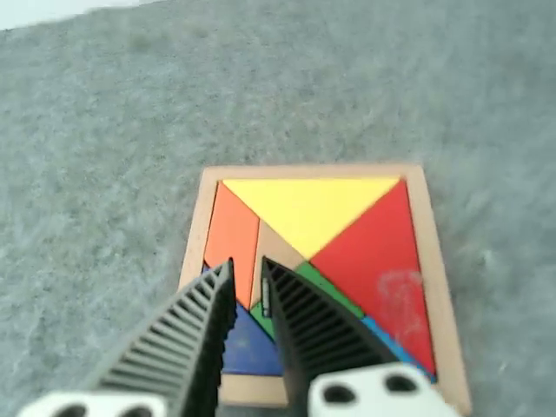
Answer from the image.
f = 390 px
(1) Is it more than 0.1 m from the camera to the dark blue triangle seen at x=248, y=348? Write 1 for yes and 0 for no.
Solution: 1
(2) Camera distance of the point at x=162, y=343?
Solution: 8.7 cm.
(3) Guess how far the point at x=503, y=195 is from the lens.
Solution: 19.8 cm.
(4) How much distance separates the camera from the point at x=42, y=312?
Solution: 19.0 cm.
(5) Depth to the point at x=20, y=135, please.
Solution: 26.4 cm.
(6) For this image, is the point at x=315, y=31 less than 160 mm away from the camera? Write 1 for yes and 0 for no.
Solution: 0
